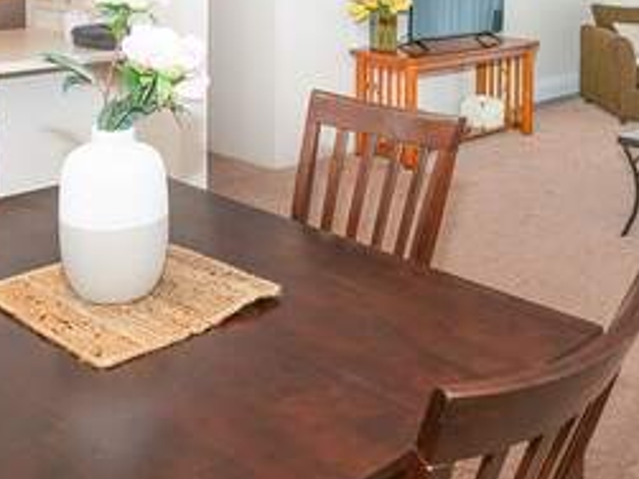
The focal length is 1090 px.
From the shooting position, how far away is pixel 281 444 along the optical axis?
4.39 ft

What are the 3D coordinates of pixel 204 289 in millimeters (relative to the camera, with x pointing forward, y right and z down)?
(1863, -196, 86)

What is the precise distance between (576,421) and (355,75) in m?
5.42

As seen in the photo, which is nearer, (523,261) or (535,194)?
(523,261)

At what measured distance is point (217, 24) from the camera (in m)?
6.29

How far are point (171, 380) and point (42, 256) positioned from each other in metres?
0.65

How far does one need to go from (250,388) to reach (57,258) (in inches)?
27.4

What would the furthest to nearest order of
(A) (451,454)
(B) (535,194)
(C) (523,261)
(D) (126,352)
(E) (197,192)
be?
1. (B) (535,194)
2. (C) (523,261)
3. (E) (197,192)
4. (D) (126,352)
5. (A) (451,454)

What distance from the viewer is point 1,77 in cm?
393

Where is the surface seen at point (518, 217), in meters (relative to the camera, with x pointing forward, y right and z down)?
(5.15, 0.93, -0.10)

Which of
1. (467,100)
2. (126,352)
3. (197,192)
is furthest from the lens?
(467,100)

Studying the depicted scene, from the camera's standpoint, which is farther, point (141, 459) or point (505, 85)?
point (505, 85)

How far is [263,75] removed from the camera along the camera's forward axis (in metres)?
6.09

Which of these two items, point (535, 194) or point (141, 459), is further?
point (535, 194)

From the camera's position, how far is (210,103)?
6331 mm

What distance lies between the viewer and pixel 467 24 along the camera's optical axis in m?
6.99

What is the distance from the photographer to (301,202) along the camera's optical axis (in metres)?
2.42

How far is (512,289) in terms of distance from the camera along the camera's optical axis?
13.6ft

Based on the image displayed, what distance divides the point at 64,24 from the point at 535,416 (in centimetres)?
395

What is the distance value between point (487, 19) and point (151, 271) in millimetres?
5723

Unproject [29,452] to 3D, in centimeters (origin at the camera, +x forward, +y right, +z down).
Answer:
(132, -36, 26)

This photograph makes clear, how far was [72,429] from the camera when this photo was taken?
1.38 m

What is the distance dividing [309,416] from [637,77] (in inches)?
246
